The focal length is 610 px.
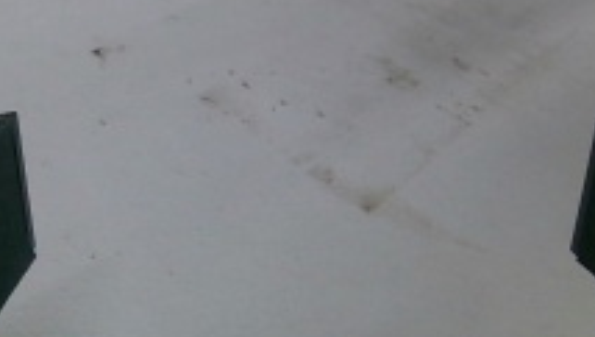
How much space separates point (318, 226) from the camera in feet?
0.57

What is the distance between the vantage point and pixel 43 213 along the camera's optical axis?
0.16m

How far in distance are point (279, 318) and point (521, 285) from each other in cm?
6.8

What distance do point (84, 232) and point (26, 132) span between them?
1.92 inches

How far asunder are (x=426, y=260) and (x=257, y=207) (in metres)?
0.05

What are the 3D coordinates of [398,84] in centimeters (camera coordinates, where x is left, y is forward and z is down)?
(-3.9, 23.8, -3.3)

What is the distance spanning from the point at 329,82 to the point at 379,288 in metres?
0.10

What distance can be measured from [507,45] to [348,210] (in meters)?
0.14

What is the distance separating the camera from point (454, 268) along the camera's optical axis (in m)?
0.17

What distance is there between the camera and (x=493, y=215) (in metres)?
0.19

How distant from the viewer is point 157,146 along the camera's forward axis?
0.19 m

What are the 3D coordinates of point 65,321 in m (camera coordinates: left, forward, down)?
(0.055, 0.140, 0.036)

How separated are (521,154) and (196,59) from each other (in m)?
0.12

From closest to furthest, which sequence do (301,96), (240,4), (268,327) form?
(268,327), (301,96), (240,4)

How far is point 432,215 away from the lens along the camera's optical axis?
0.19 m

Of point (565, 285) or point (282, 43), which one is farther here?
point (282, 43)

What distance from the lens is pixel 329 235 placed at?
0.17m

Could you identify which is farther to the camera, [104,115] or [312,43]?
[312,43]

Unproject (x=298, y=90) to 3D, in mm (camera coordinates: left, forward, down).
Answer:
(0, 225, -29)

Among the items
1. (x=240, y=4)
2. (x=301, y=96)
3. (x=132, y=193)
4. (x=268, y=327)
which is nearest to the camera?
(x=268, y=327)

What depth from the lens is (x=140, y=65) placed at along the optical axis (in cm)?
22.4

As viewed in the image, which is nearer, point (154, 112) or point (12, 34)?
point (154, 112)

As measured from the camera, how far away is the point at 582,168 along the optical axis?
0.21 metres
